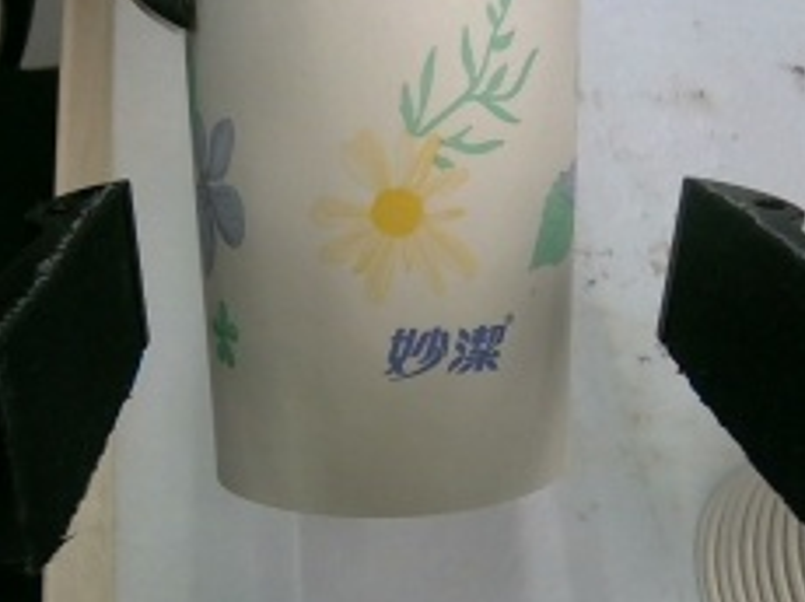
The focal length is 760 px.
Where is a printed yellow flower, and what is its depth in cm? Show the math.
Location: (390, 243)
Edge pixels: (317, 223), (459, 206)
Size in pixels = √((459 - 317)² + (223 - 206)²) = 143 px
Physical size ≈ 1.7 cm
Depth = focal length · physical size / size in pixels = 760 · 1.7 / 143 = 9.0 cm
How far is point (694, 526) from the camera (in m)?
0.206
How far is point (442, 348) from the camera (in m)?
0.089
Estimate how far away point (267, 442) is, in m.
0.097
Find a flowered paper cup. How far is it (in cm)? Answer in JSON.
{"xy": [386, 36], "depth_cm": 8.5}
